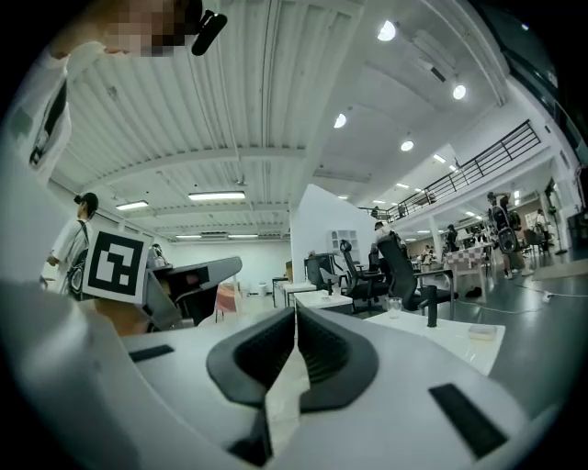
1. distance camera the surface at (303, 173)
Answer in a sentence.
The z-distance from the camera to the surface at (303, 173) is 2.26 m.
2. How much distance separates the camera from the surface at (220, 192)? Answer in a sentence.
The distance between the camera and the surface at (220, 192) comes out to 2.47 m.
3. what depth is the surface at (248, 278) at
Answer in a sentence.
Looking through the camera, the surface at (248, 278) is about 5.19 m away.
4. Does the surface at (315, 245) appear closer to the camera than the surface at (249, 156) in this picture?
no
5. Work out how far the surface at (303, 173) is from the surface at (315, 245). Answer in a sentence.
From the surface at (303, 173) to the surface at (315, 245) it is 2.30 m.
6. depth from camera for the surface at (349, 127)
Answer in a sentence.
The surface at (349, 127) lies at roughly 4.34 m from the camera.
